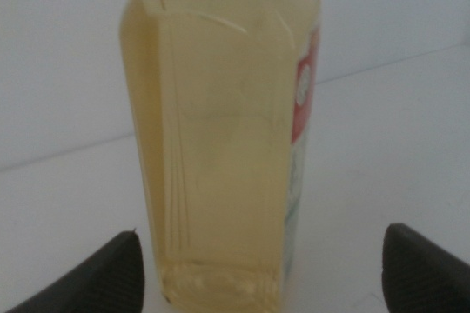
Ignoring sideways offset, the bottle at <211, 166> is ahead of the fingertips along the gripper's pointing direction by 11.8 cm.
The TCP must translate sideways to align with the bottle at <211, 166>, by 2.5 cm left.
